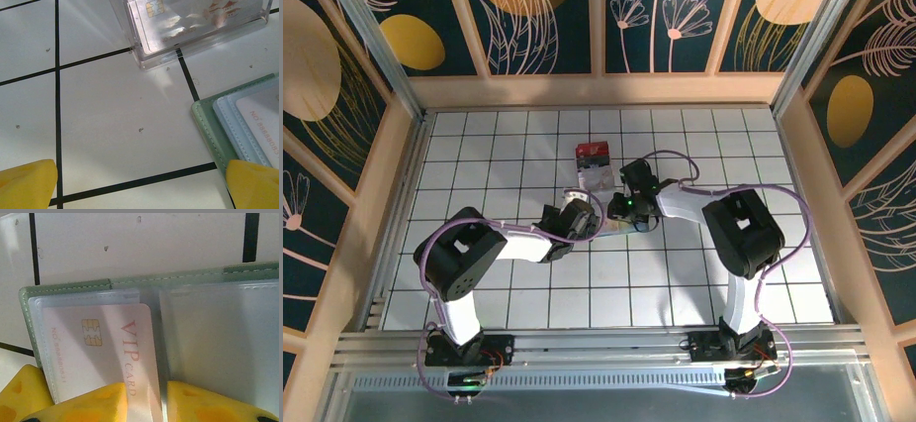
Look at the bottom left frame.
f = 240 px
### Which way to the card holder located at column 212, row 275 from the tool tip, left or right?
right

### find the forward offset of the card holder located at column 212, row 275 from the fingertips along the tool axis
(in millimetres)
8 millimetres

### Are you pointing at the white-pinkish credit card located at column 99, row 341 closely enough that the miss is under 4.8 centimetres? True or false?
true

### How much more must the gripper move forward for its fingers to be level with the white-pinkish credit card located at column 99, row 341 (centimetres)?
1.1 centimetres

